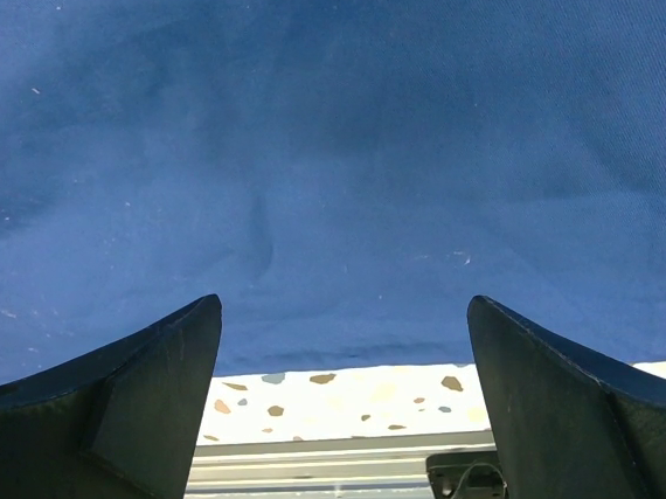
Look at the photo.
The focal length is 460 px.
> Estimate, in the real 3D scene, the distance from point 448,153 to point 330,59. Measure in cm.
roughly 5.3 cm
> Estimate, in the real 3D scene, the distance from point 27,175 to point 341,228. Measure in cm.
roughly 12.9 cm
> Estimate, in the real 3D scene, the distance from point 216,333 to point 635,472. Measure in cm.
roughly 11.5 cm
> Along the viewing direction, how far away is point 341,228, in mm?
196 mm.
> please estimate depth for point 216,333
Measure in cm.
Roughly 14.6 cm.
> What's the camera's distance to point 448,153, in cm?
Around 16.6 cm.
